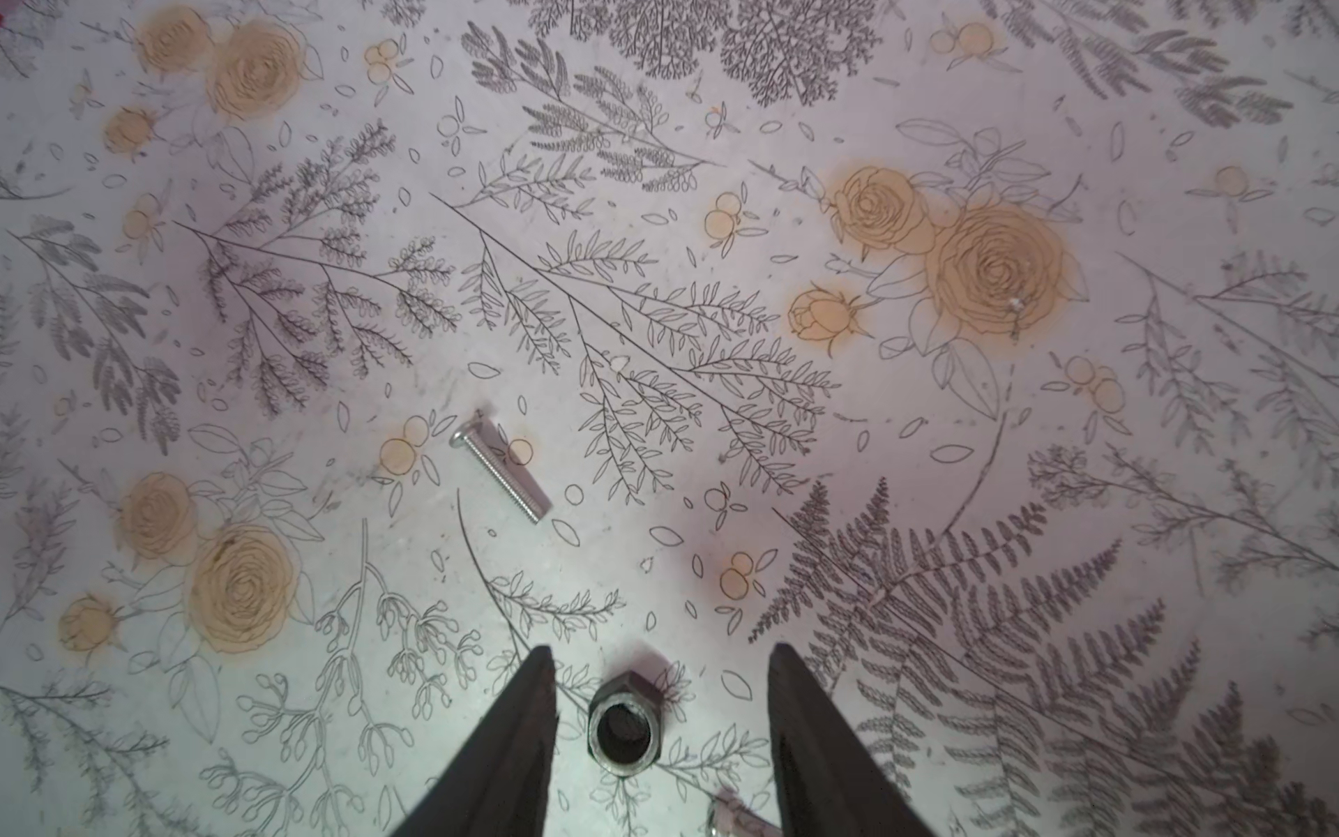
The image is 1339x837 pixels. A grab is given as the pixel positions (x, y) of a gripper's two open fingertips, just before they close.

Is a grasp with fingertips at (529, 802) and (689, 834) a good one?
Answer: No

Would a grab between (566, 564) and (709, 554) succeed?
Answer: No

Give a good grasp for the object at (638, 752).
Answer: [[559, 683], [703, 743]]

